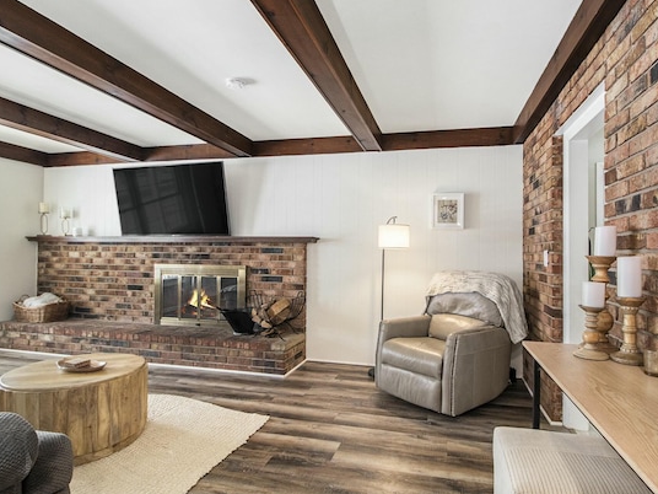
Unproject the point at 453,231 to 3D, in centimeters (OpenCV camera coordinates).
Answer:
(124, -15, 393)

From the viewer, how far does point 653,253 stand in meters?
1.36

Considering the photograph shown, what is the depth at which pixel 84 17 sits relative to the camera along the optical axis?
2084mm

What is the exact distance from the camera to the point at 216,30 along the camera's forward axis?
84.4 inches

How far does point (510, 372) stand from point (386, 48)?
2869mm

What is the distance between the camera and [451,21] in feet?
6.58

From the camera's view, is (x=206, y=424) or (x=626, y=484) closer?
(x=626, y=484)

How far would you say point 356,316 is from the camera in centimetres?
420

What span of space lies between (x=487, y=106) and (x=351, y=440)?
272 centimetres

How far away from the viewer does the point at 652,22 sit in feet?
4.50

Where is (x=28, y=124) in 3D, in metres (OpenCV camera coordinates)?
(-2.51, -1.03, 3.52)

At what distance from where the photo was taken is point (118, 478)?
7.04 feet

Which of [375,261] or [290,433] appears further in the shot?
[375,261]

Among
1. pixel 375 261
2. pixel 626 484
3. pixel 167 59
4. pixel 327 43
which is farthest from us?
pixel 375 261

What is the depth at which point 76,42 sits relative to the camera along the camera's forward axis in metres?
2.28

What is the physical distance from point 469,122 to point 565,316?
192cm

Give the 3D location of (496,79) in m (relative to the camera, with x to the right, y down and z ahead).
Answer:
(1.15, -1.15, 2.67)

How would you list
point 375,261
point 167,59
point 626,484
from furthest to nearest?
point 375,261 > point 167,59 > point 626,484

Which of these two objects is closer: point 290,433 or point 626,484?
point 626,484

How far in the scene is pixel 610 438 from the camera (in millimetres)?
904

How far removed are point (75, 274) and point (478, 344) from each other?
479cm

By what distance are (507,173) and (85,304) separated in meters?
5.07

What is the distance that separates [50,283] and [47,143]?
174 cm
